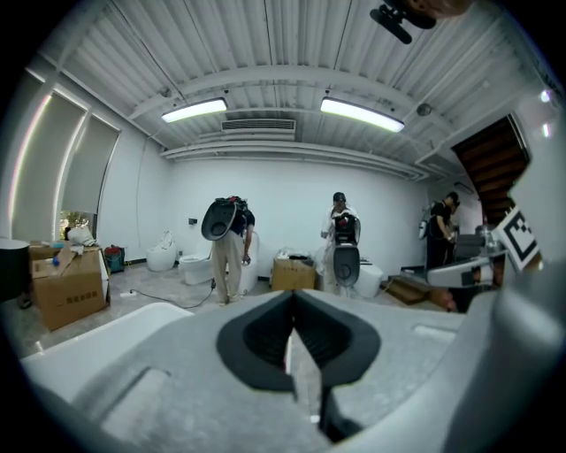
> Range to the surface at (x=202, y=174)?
2464 mm
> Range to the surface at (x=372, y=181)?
2479 mm
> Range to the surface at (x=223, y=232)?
1193 mm
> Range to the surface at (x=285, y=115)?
1731 mm
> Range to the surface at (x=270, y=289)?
1991 mm
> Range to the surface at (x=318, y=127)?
1932 mm
